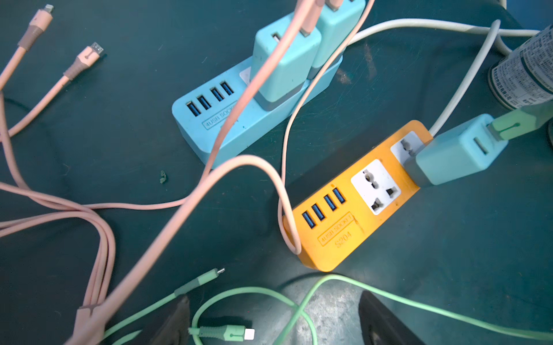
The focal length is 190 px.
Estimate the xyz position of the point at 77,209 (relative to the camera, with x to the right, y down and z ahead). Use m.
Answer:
(-0.140, 0.015, 0.138)

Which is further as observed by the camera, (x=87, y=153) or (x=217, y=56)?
(x=217, y=56)

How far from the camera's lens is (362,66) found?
22.0 cm

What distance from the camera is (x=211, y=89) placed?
154mm

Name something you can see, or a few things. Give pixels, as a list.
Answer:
- can [523, 68]

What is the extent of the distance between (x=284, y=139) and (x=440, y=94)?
20.5 centimetres

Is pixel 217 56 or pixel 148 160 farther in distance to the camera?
pixel 217 56

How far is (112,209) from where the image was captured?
0.484 feet

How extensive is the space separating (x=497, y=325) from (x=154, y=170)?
33.8 centimetres

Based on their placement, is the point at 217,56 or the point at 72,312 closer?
the point at 72,312

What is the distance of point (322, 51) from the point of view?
137 mm

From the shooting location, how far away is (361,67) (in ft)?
0.722

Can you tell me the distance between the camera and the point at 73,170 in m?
0.149

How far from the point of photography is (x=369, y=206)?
0.493 feet

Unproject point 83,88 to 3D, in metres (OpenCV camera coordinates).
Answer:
(-0.161, -0.078, 0.164)

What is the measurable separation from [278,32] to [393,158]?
128 millimetres

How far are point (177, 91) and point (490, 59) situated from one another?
1.292ft

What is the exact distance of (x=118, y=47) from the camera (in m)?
0.178
